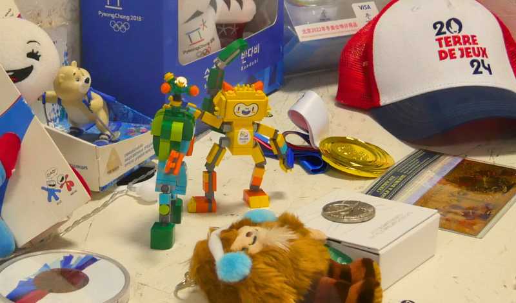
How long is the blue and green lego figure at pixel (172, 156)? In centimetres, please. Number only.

10.8

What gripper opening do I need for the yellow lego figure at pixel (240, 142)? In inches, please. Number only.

2.6

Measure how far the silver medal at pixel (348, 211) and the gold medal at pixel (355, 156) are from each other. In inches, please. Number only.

5.8

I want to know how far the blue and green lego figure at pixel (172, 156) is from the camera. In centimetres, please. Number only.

54.7

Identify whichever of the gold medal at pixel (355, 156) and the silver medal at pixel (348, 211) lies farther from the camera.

gold medal

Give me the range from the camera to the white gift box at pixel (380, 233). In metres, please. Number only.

0.536

